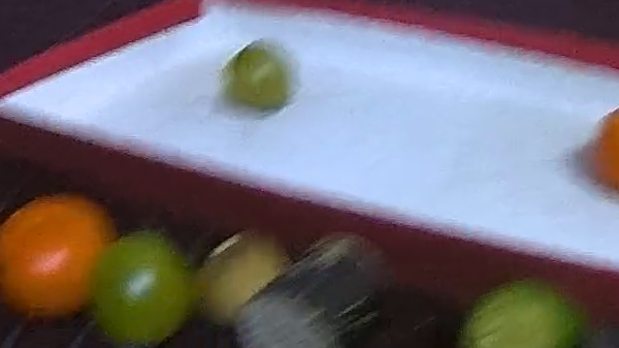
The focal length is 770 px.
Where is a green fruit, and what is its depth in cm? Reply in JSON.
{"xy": [140, 278], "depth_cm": 22.0}
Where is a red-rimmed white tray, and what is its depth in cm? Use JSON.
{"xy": [427, 133], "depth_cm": 36.0}
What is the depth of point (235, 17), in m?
0.46
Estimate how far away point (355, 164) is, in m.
0.33
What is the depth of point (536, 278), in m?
0.22
